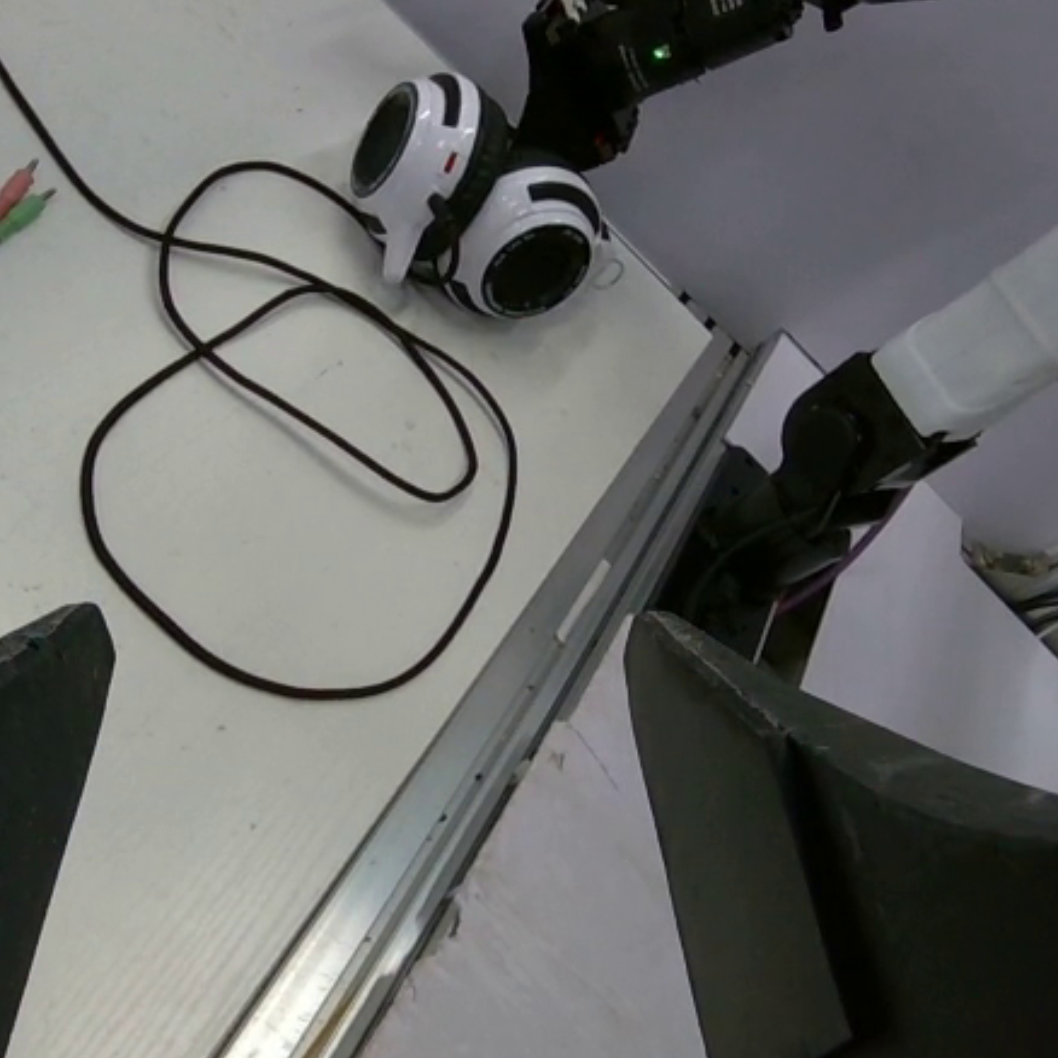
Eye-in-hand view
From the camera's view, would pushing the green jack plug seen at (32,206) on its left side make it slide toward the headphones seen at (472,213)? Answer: yes
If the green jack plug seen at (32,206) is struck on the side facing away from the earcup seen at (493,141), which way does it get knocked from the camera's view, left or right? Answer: right
